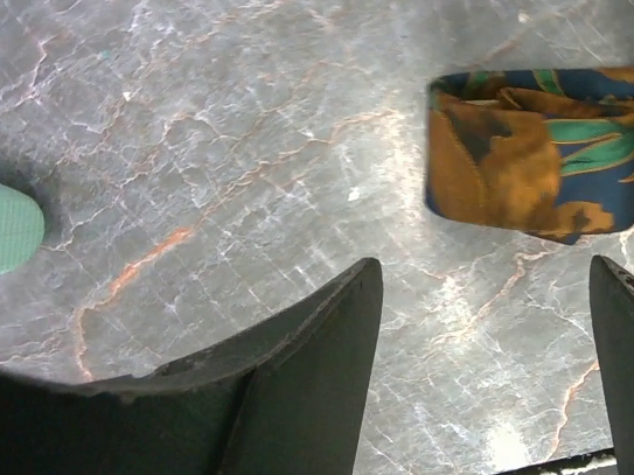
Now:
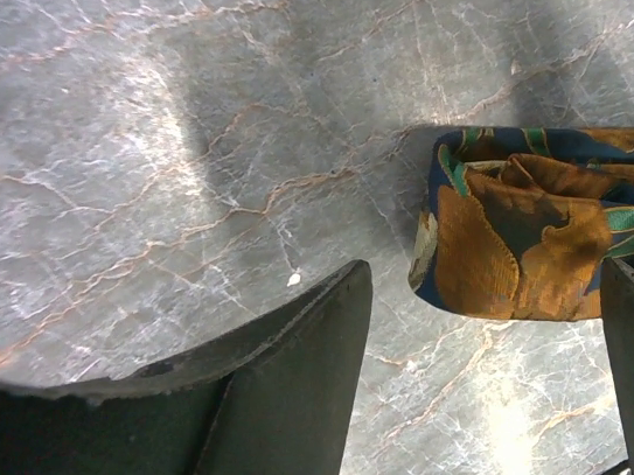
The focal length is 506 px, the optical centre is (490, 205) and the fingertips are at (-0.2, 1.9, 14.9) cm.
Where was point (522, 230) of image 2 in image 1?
[475, 141]
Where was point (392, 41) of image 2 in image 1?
[415, 5]
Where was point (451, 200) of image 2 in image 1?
[435, 122]
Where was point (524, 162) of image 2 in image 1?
[518, 95]
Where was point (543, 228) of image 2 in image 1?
[490, 138]
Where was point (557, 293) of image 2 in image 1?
[524, 203]
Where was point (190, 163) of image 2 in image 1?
[282, 106]
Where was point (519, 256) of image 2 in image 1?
[478, 165]
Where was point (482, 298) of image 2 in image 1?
[457, 202]
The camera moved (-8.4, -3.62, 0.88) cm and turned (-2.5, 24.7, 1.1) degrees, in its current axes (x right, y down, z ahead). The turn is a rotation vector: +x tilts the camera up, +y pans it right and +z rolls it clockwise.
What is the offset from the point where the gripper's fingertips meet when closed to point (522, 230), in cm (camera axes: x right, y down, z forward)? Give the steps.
Same point in image 1: (475, 141)
Lens distortion: small
Corrected for the turn = (475, 141) rotated by (2.5, -24.7, -1.1) degrees = (236, 112)
Shift in x = 236 − 522 = -286 px
Pixels from centre = 236 − 490 = -254 px
Depth = (focal length × move right − pixels from centre × move ahead) ÷ shift = (506 × (-8.4) − (-254) × 0.88) ÷ (-286) = (-4250.4 − (-223.52)) ÷ (-286) = -4026.88 ÷ (-286) = 14.1 cm
Right of the camera = (x − centre x) × depth ÷ focal length = (522 − 490) × 14.1 ÷ 506 = 0.9 cm
Down from the camera = (y − centre y) × depth ÷ focal length = (230 − 205) × 14.1 ÷ 506 = 0.7 cm
Offset = (right, down, depth) − fingertips = (0.9, 0.7, 14.1) − (-0.2, 1.9, 14.9) = (1.1, -1.2, -0.8) cm
If I closed now, would that point be between the fingertips? maybe
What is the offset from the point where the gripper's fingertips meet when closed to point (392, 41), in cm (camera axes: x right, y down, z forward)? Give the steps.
Same point in image 1: (415, 5)
Lens distortion: small
Corrected for the turn = (415, 5) rotated by (2.5, -24.7, -1.1) degrees = (150, -57)
Shift in x = 150 − 392 = -242 px
Pixels from centre = 150 − 490 = -340 px
Depth = (focal length × move right − pixels from centre × move ahead) ÷ shift = (506 × (-8.4) − (-340) × 0.88) ÷ (-242) = (-4250.4 − (-299.2)) ÷ (-242) = -3951.2 ÷ (-242) = 16.3 cm
Right of the camera = (x − centre x) × depth ÷ focal length = (392 − 490) × 16.3 ÷ 506 = -3.2 cm
Down from the camera = (y − centre y) × depth ÷ focal length = (41 − 205) × 16.3 ÷ 506 = -5.3 cm
Offset = (right, down, depth) − fingertips = (-3.2, -5.3, 16.3) − (-0.2, 1.9, 14.9) = (-3.0, -7.2, 1.4) cm
If I closed now, would that point be between the fingertips? no
